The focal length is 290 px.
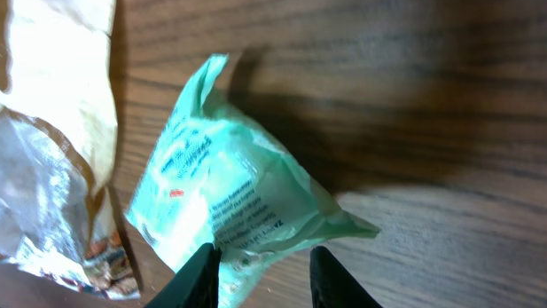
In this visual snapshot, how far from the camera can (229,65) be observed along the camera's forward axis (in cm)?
10.8

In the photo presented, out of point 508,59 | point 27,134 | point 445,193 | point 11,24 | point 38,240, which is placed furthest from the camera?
point 38,240

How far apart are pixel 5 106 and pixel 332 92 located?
0.16 meters

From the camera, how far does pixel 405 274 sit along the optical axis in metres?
0.11

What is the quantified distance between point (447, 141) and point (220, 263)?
0.08 m

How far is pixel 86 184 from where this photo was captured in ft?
0.50

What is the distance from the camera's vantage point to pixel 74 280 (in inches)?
7.61

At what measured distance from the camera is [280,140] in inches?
4.41

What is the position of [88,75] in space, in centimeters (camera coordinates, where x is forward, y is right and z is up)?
(12.0, -7.9, 3.3)

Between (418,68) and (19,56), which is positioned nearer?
(418,68)

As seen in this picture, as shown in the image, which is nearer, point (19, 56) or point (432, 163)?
point (432, 163)

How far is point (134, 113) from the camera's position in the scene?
14.2 centimetres

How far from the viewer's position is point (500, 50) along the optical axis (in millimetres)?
73

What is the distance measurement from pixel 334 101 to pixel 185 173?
0.06m

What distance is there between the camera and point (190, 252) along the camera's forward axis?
10.5cm

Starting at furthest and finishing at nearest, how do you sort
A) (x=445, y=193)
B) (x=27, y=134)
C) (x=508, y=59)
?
(x=27, y=134) > (x=445, y=193) > (x=508, y=59)

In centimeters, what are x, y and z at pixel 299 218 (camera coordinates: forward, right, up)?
(8.1, 0.7, -1.8)

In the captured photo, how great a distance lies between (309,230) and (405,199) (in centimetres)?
4.1

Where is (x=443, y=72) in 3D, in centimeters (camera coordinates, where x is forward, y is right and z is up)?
(8.0, 4.7, 2.3)

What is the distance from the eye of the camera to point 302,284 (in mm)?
141

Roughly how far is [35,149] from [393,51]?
0.563 ft

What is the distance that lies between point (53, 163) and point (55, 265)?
85 mm

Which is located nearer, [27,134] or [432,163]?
[432,163]
